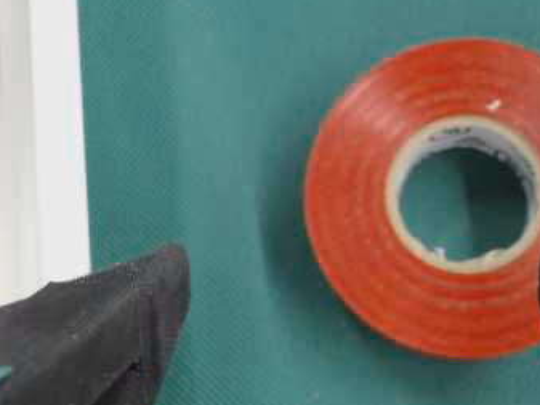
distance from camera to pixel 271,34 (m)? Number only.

0.260

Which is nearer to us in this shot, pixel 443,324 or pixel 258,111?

pixel 443,324

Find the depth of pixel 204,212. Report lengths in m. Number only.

0.252

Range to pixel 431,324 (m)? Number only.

0.223

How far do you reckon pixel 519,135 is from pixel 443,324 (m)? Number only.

0.047

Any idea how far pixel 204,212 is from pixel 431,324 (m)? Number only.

0.064

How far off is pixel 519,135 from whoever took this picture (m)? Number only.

0.229

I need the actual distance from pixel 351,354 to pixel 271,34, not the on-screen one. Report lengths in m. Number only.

0.083

